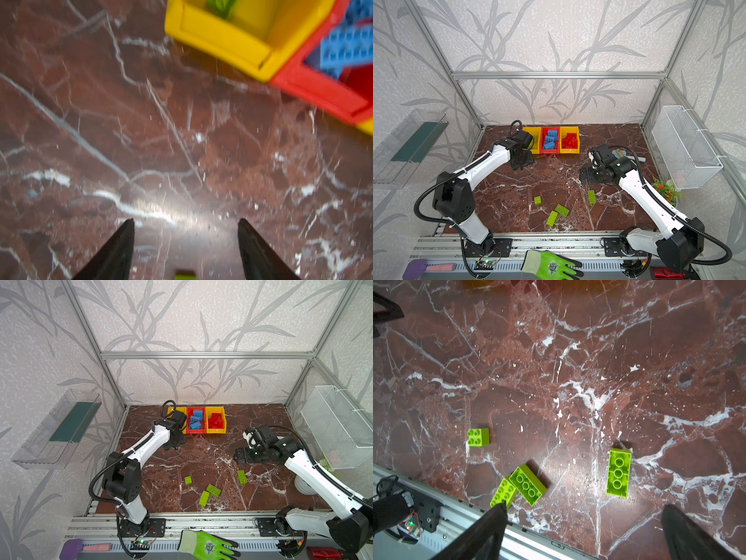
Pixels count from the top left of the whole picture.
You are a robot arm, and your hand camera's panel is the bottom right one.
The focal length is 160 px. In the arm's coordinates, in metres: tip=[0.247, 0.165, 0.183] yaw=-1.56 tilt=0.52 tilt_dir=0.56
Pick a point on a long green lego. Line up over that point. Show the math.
Long green lego: pixel (618, 472)
Going straight down, the gripper lands at: (609, 452)
Error right in the picture ~ 0.014 m
Error up in the picture ~ -0.029 m
Picture right, in the arm's axes = (cos(yaw), sin(yaw)) = (cos(-1.56), sin(-1.56)) = (0.011, -1.000)
Picture up, in the arm's axes = (-sin(yaw), cos(yaw)) = (1.000, 0.011)
Move = error right * picture right + error up * picture up = 0.014 * (0.011, -1.000) + (-0.029) * (1.000, 0.011) = (-0.029, -0.014) m
New position = tip + move = (0.247, 0.165) + (-0.029, -0.014) = (0.218, 0.151) m
Length of the move = sqrt((-0.029)**2 + (-0.014)**2) = 0.032 m
Already lined up (within 0.02 m)? 0.032 >= 0.02, so no
